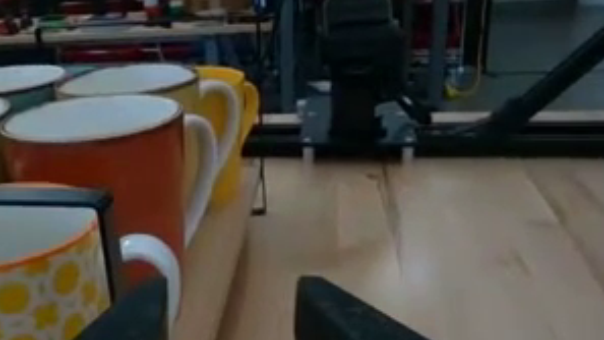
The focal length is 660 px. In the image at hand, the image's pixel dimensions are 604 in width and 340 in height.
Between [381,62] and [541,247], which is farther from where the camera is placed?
[381,62]

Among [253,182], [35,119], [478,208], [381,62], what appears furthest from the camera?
[381,62]

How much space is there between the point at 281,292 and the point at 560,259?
217 millimetres

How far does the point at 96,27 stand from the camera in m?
3.257

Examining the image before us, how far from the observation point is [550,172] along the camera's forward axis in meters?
0.730

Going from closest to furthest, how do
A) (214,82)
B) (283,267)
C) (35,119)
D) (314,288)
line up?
(314,288)
(35,119)
(214,82)
(283,267)

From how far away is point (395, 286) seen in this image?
1.630 ft

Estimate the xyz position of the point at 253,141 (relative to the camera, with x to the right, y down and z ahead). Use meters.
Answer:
(-0.060, -0.033, 0.787)

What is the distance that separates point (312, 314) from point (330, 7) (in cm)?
65.9

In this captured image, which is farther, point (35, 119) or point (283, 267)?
point (283, 267)

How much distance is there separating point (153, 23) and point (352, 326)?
133.05 inches

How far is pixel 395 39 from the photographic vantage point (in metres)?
0.730

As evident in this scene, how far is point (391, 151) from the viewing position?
30.54 inches

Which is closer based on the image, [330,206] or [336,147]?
[330,206]

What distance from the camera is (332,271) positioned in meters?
0.515

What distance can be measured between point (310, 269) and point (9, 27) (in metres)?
3.210

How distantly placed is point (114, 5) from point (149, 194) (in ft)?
11.596

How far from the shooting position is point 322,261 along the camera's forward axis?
533mm

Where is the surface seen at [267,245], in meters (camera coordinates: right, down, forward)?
(-0.030, 0.064, 0.560)

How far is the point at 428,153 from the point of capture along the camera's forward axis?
779 millimetres

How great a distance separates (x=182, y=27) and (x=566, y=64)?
2655mm

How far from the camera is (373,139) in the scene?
30.12 inches

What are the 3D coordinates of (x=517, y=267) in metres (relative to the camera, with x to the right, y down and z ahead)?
(0.159, 0.074, 0.528)
